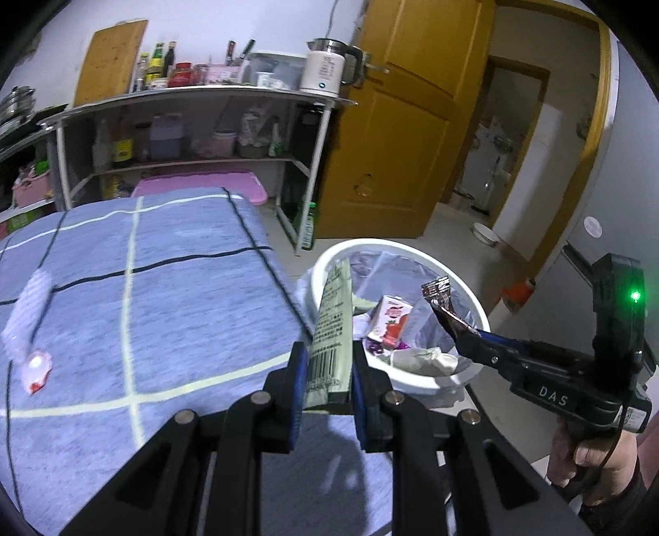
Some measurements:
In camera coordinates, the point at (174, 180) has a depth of 0.866 metres.
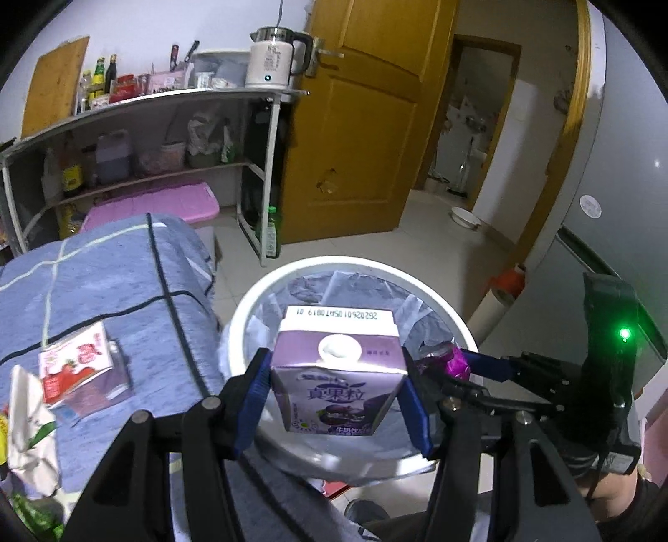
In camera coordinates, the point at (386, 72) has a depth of 0.843 metres.
